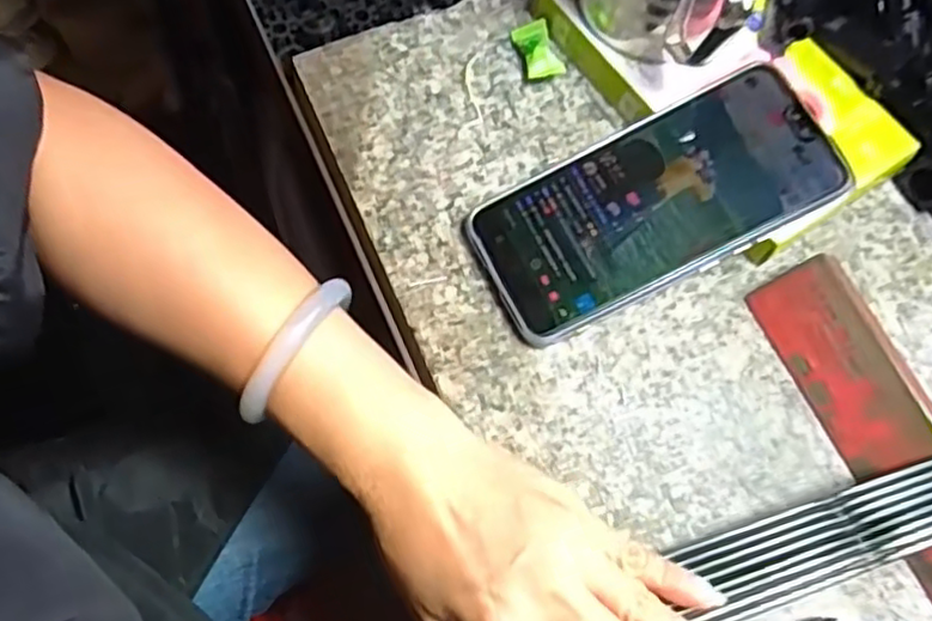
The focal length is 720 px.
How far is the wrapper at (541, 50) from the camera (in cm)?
36.8
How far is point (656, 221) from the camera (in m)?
0.328
